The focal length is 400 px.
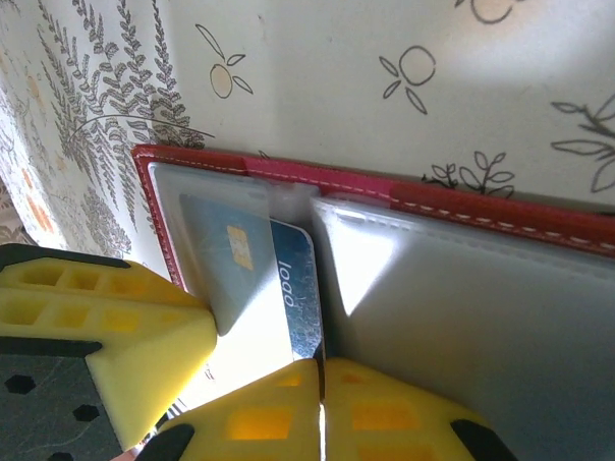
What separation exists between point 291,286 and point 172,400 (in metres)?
0.060

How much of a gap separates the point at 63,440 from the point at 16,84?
227mm

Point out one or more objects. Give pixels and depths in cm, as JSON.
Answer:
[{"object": "blue card", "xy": [294, 289], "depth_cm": 9.2}]

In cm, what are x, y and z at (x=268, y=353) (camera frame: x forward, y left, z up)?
(11.5, 1.1, -3.6)

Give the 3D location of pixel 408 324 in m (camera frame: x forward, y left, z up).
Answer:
(0.073, -0.019, -0.017)

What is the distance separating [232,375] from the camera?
0.473 feet

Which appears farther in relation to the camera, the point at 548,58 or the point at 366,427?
the point at 366,427

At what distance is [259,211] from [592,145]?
0.210ft

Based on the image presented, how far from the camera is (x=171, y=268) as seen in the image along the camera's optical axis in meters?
0.148

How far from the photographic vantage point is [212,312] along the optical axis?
0.133 metres

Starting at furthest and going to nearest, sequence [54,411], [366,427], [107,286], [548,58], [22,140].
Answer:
1. [22,140]
2. [107,286]
3. [54,411]
4. [366,427]
5. [548,58]

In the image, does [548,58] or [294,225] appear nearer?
[548,58]

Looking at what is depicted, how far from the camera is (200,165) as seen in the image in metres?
0.110

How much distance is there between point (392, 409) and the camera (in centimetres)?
7.1

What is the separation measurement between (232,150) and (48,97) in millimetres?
159

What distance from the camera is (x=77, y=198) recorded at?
24.4 cm

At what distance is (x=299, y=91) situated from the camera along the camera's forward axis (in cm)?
7.7

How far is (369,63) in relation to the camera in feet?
0.209
